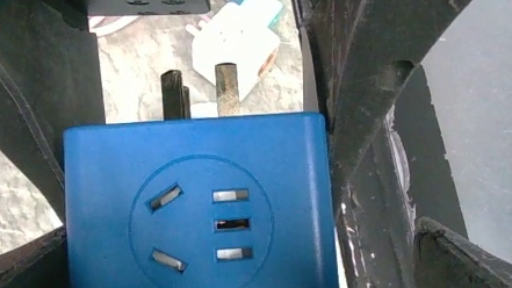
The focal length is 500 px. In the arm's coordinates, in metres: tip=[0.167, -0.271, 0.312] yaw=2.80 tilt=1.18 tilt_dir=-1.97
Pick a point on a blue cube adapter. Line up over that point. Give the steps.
Blue cube adapter: pixel (200, 257)
Going straight down, the gripper lands at: (262, 225)
Gap right in the picture ≈ -0.017 m
Gap up in the picture ≈ -0.015 m
Picture right, in the arm's axes = (cos(yaw), sin(yaw)) = (cos(2.80), sin(2.80)) = (-0.942, 0.335)
Picture up, in the arm's axes = (-sin(yaw), cos(yaw)) = (-0.335, -0.942)
Move = gap right × picture right + gap up × picture up = -0.017 × (-0.942, 0.335) + (-0.015) × (-0.335, -0.942) = (0.021, 0.008) m
Goal = tip + move = (0.167, -0.271) + (0.021, 0.008) = (0.188, -0.263) m
Distance to move = √(0.021² + 0.008²) = 0.022 m
Lined up before moving (within 0.02 m)? 0.022 ≥ 0.02, so no
